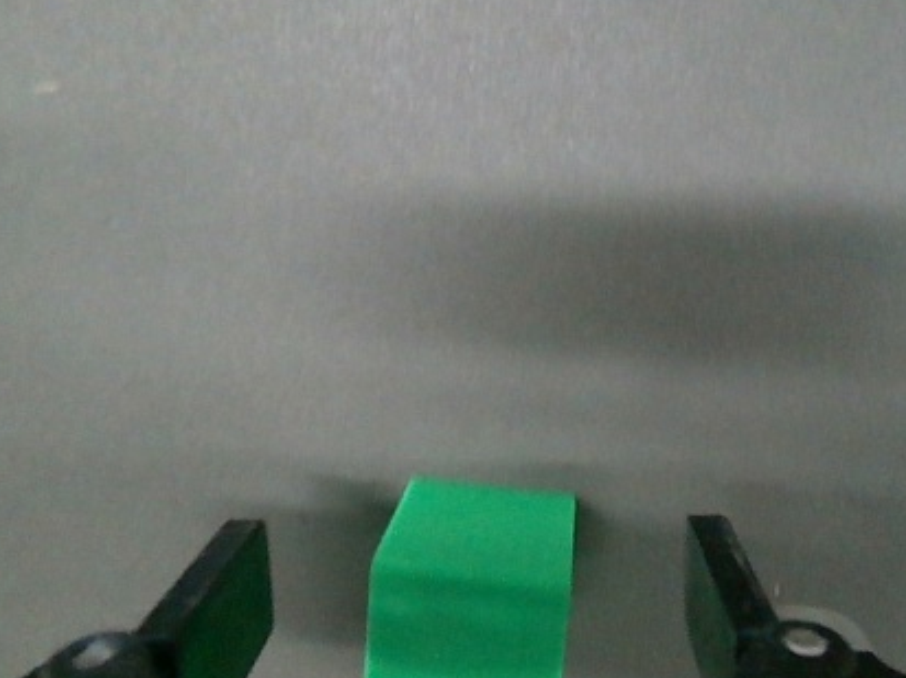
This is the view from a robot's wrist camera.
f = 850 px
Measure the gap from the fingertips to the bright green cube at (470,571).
about 23 millimetres
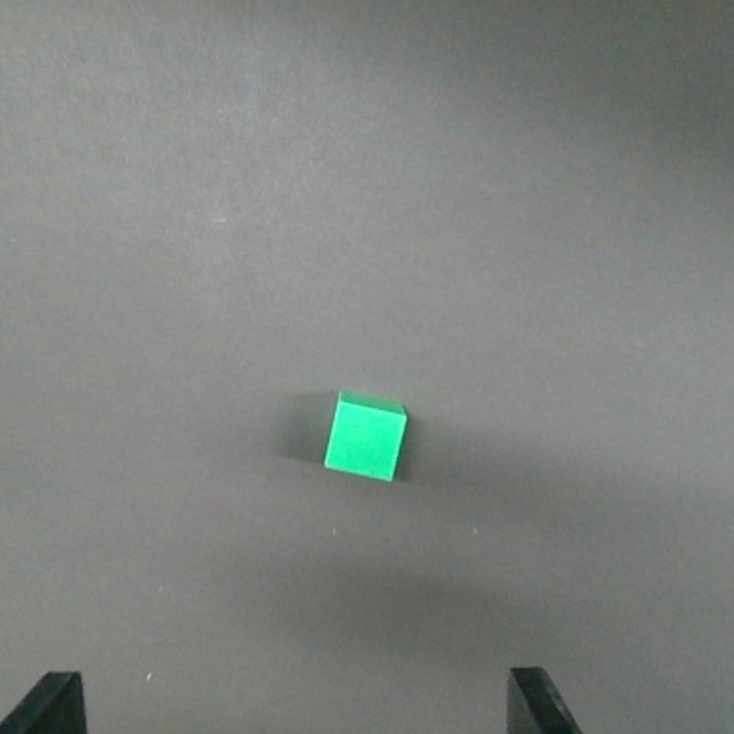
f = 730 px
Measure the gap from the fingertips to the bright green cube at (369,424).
about 218 millimetres
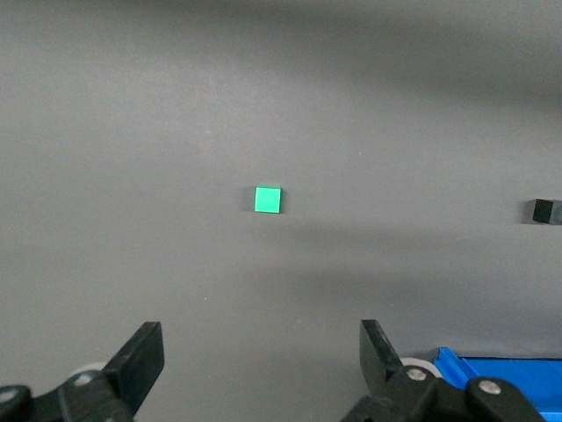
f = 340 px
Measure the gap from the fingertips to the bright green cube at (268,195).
about 349 millimetres
